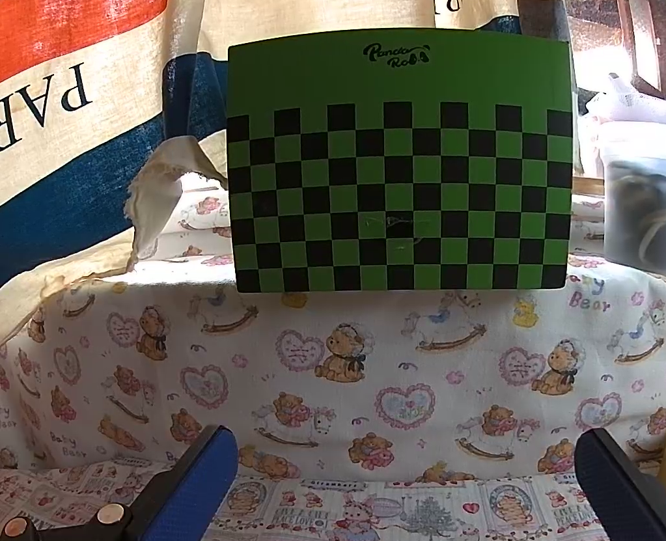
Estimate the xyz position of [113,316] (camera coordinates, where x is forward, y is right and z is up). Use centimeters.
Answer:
(24.7, -15.4, -2.7)

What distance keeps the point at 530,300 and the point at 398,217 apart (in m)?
0.09

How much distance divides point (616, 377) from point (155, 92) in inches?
14.18

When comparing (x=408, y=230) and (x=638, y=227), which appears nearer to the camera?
(x=408, y=230)

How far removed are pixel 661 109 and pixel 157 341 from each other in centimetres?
54.7

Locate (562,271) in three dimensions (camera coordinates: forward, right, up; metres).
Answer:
(0.176, 0.113, 0.002)

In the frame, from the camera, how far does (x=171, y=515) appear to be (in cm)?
7.0

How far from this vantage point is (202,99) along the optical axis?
0.23 m

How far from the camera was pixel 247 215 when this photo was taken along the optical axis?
19.5cm

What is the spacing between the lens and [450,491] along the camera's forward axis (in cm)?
21.9

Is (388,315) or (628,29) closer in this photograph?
(388,315)

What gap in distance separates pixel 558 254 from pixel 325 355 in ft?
0.46

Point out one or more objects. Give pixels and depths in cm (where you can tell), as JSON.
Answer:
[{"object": "striped curtain", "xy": [80, 74]}, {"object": "green checkered box", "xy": [399, 172], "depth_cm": 17.9}]

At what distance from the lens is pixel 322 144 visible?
18.1 cm

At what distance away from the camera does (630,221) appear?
0.21m

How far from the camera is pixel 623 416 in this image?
0.20 meters

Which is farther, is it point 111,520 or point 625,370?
point 625,370

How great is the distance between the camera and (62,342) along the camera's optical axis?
0.26 meters
